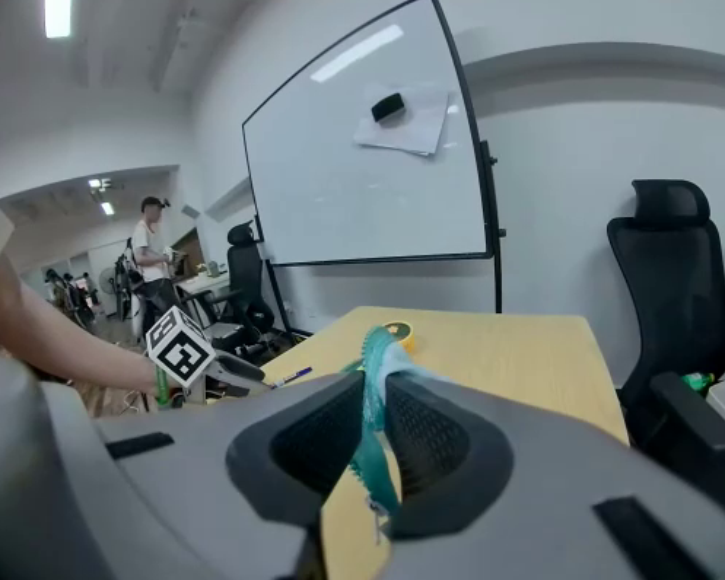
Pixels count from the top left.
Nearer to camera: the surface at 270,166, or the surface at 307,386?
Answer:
The surface at 307,386
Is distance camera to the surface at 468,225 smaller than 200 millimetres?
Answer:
No
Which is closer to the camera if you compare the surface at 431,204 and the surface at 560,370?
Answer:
The surface at 560,370
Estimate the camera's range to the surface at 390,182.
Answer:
~656 millimetres
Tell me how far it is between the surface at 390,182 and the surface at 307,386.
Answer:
~697 millimetres
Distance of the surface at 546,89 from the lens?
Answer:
~436 millimetres
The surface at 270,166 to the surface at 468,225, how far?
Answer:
~975 millimetres
